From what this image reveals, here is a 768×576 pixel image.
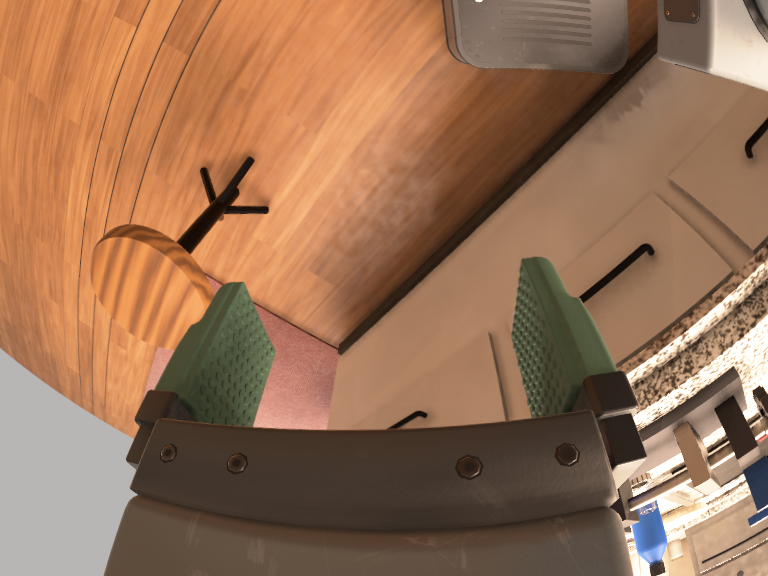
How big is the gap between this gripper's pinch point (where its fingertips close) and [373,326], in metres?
1.399

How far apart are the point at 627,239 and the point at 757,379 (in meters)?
0.384

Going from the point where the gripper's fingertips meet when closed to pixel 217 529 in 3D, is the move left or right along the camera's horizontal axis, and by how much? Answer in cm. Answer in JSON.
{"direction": "left", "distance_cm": 2.9}

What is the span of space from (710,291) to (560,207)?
515 millimetres

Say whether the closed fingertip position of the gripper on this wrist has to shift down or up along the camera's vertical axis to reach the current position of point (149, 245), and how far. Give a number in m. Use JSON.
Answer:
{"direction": "up", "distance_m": 0.094}

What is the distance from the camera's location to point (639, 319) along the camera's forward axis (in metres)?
0.529

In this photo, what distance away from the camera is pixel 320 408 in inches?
79.76

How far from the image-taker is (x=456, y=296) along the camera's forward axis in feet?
3.640

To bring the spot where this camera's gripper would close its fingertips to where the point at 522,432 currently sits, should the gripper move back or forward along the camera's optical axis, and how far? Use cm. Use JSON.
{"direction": "back", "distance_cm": 7.1}

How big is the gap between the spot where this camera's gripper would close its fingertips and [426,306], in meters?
1.114

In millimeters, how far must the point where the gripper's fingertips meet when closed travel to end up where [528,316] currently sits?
50

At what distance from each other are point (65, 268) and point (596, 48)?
8.102ft

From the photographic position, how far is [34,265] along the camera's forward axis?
1.496 meters

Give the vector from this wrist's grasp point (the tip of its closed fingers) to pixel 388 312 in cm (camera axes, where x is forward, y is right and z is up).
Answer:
(133.9, 1.8, -9.0)

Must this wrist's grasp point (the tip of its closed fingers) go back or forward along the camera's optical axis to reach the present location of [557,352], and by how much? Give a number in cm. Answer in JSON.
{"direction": "back", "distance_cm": 4.8}

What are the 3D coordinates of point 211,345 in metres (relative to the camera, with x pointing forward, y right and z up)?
(0.101, -0.051, -0.017)

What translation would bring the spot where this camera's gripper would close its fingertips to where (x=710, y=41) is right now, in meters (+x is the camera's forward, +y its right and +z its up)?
(0.025, 0.251, 0.197)

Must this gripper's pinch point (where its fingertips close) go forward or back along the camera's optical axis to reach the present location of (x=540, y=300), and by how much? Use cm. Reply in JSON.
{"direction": "back", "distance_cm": 3.4}

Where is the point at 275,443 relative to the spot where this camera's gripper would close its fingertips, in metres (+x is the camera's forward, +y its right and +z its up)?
(-0.066, -0.021, -0.022)

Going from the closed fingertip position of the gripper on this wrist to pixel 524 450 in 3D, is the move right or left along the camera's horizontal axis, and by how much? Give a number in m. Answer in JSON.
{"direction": "right", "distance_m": 0.025}
